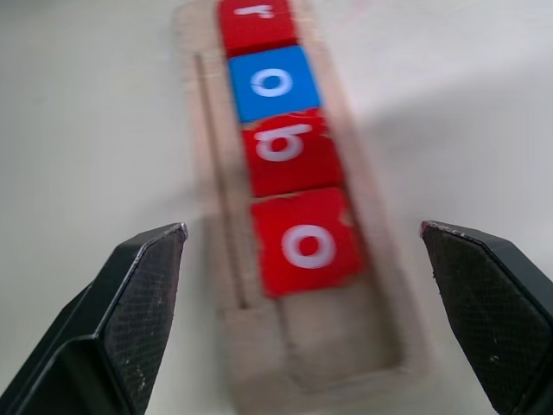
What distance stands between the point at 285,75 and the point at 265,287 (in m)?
0.080

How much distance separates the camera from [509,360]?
6.4 cm

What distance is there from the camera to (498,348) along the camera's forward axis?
68mm

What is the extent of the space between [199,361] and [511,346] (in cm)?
8.0

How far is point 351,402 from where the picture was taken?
96mm

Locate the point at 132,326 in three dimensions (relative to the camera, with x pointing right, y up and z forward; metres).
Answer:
(-0.027, -0.023, 0.065)

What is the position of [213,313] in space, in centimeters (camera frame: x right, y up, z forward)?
(-1.8, -3.3, 10.7)

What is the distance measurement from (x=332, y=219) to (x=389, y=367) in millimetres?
47

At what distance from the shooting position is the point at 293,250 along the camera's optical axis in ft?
0.355

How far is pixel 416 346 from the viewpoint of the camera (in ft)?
0.325

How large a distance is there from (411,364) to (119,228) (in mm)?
105

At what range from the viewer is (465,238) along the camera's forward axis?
8.0 centimetres

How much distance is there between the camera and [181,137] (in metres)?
0.133

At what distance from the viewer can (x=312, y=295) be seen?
10.6cm

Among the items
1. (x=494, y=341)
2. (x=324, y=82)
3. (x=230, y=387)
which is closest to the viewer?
(x=494, y=341)

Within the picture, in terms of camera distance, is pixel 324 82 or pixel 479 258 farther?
pixel 324 82

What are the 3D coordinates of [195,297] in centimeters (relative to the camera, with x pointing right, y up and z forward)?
(-2.4, -2.9, 10.9)

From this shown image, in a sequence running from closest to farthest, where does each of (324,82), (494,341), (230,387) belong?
(494,341)
(230,387)
(324,82)

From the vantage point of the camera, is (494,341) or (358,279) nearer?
(494,341)

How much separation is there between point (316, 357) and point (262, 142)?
7.4cm

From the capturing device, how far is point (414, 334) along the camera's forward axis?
0.329ft

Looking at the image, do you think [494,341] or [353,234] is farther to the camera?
[353,234]

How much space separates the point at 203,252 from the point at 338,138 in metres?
0.063
